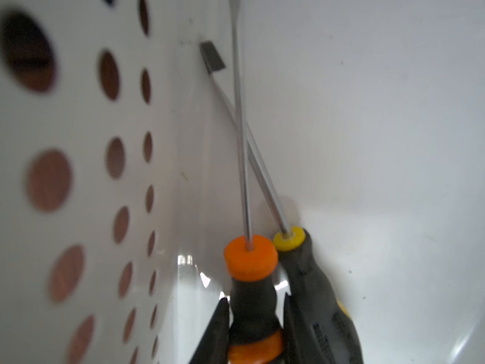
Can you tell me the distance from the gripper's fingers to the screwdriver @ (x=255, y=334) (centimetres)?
The screwdriver @ (x=255, y=334) is 2.0 cm away.
